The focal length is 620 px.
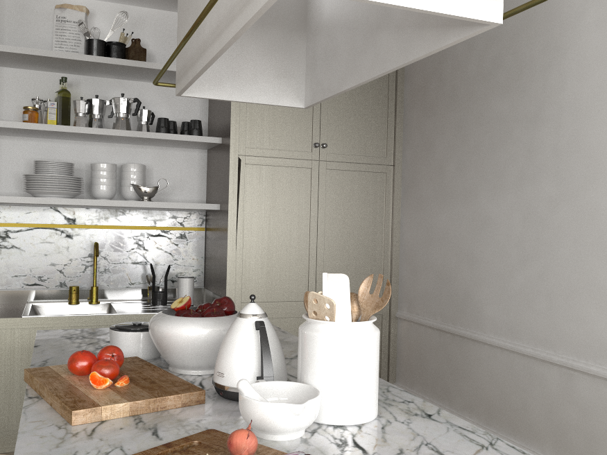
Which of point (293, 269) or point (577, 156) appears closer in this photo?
point (577, 156)

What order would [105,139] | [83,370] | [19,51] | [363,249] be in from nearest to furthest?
[83,370], [19,51], [105,139], [363,249]

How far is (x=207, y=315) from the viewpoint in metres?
1.61

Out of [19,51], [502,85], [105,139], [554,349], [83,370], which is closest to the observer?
[83,370]

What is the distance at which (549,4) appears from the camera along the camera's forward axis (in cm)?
258

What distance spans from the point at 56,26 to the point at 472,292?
260 cm

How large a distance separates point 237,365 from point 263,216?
203 cm

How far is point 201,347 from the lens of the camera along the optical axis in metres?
1.57

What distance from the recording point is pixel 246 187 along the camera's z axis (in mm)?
3331

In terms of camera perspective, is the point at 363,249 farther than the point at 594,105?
Yes

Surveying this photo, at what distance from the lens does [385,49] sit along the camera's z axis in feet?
4.67

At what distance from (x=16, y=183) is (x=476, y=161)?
2448 millimetres

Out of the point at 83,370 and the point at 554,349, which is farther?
the point at 554,349

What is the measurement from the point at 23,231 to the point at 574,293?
2.78 m

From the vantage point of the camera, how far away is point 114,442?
1110 mm

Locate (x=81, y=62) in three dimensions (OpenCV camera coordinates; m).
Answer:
(-1.16, -0.86, 3.20)

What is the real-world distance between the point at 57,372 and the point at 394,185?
2506 millimetres

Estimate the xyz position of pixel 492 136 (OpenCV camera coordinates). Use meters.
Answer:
(0.89, -0.43, 2.90)

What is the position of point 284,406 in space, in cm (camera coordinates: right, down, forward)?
(-4, 32, 111)

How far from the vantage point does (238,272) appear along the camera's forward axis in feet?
10.9

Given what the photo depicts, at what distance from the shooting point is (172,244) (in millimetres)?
3676

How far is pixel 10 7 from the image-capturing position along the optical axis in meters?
3.34

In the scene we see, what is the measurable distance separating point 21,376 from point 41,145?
1.27 meters
